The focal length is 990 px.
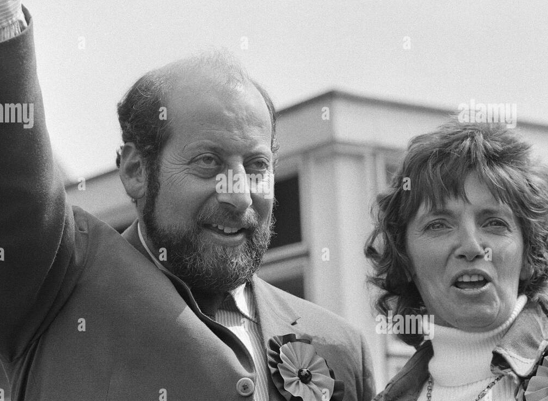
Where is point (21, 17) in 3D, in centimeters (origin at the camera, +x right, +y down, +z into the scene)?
(-56, -40, 216)

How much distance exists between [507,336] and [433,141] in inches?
21.1

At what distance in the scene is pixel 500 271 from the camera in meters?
2.47

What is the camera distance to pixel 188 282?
8.20ft

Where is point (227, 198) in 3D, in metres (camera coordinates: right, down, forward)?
(-0.11, 0.00, 2.44)

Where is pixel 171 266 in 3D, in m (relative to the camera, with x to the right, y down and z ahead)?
(-0.26, 0.17, 2.50)

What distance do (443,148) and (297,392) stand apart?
2.38ft

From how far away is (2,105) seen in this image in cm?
212

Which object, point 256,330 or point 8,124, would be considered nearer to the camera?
point 8,124

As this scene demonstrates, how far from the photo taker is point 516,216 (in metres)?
2.49

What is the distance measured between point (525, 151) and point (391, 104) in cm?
51

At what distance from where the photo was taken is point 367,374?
2696 millimetres

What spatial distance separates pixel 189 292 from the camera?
2.44m

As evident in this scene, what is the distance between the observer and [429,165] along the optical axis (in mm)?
2539

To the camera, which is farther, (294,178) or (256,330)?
(294,178)

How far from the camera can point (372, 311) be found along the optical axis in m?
2.79

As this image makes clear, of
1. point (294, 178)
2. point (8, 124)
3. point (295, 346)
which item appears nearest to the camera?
point (8, 124)

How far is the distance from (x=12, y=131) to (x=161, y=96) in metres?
0.51

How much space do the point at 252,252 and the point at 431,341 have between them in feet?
1.74

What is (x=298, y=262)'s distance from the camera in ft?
9.77

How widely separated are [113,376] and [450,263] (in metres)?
0.88

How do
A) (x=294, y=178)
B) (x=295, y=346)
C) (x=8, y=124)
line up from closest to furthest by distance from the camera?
(x=8, y=124) → (x=295, y=346) → (x=294, y=178)

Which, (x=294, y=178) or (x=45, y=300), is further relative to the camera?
(x=294, y=178)
